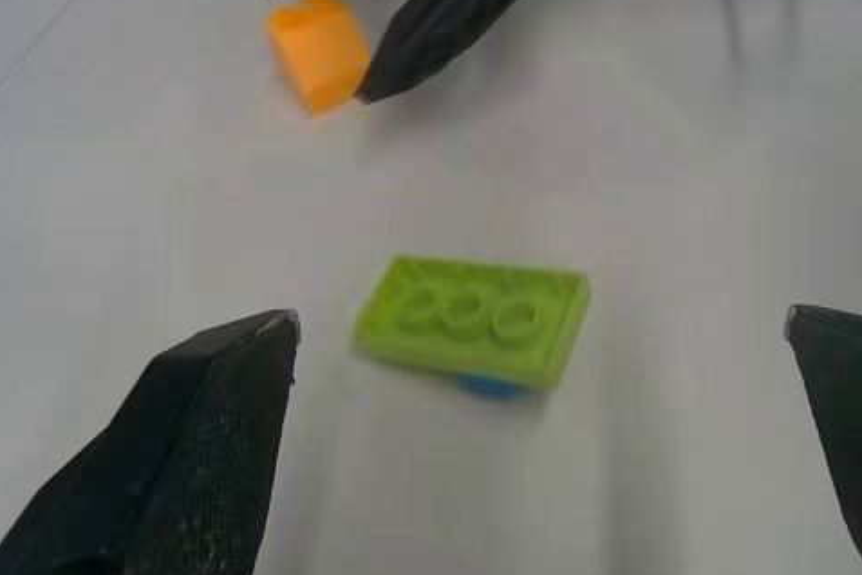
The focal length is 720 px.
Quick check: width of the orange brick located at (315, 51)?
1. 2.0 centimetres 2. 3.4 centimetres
2
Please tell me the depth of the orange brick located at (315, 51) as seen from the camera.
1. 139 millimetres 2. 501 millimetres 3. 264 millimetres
3
